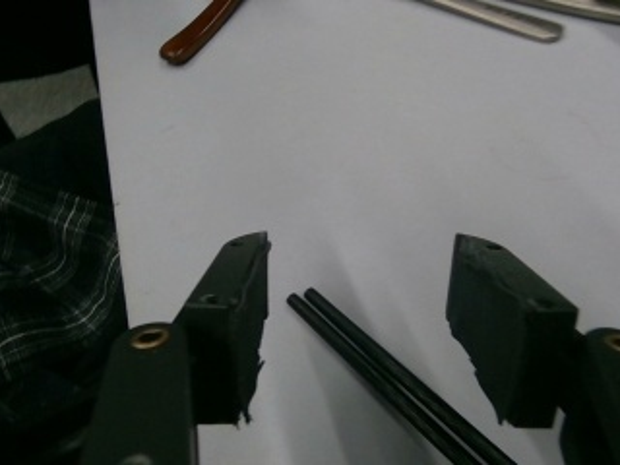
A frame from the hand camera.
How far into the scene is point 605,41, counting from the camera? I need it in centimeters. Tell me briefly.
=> It's 18 centimetres away.
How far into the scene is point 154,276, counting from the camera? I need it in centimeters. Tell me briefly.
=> It's 16 centimetres away.
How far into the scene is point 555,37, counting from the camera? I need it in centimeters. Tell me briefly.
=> It's 18 centimetres away.
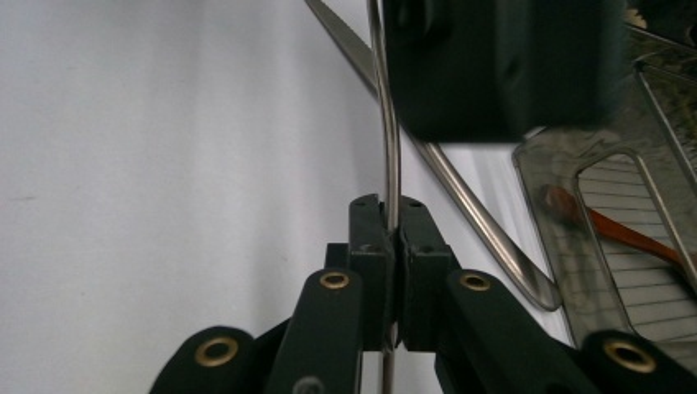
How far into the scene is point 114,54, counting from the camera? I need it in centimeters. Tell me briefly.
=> It's 15 centimetres away.
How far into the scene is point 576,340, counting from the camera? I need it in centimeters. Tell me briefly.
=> It's 18 centimetres away.
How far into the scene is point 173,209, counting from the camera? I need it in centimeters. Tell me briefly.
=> It's 13 centimetres away.
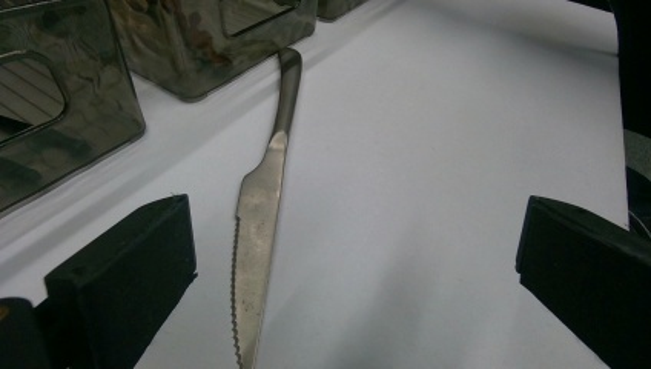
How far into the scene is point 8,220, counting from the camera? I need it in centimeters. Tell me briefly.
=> It's 15 centimetres away.
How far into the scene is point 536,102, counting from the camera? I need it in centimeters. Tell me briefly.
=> It's 27 centimetres away.
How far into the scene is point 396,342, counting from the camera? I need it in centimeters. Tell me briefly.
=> It's 13 centimetres away.
